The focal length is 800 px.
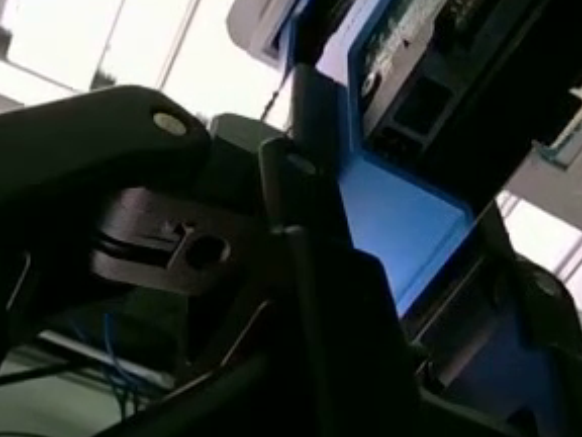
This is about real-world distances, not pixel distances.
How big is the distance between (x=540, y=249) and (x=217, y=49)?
0.496 ft

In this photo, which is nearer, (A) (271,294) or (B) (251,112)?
(A) (271,294)

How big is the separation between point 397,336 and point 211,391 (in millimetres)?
21

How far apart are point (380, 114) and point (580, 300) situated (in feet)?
0.791

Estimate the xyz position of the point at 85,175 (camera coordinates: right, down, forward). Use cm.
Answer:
(-2.4, -0.5, 9.4)

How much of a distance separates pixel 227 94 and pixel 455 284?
0.182m

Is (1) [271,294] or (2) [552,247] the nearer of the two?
(1) [271,294]

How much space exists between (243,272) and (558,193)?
0.706 feet

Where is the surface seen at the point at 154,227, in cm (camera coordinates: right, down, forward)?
(-1.8, 0.1, 10.6)

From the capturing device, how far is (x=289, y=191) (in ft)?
0.353

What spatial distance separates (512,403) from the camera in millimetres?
104

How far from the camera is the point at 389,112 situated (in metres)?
0.124

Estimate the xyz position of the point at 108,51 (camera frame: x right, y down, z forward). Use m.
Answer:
(-0.067, -0.061, 0.293)

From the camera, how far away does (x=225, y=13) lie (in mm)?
283

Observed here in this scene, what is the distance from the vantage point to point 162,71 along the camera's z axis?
0.971ft

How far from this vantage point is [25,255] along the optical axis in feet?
0.305

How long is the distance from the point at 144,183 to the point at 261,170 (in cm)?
1.9

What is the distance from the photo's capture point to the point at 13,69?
0.299m

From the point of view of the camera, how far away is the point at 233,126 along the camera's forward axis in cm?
12.7

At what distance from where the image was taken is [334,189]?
116 millimetres
